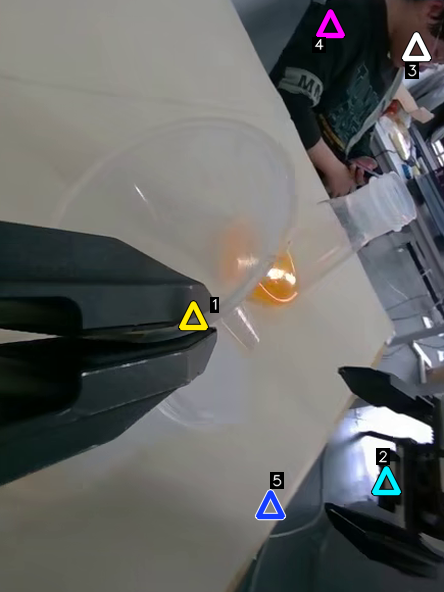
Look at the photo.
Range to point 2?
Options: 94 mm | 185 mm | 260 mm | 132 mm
260 mm

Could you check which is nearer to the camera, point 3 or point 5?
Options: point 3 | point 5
point 5

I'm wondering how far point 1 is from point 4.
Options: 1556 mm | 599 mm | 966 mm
966 mm

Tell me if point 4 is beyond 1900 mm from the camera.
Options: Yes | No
No

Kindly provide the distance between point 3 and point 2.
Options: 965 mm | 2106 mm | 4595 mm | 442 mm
965 mm

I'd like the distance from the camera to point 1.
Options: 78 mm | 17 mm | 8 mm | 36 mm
78 mm

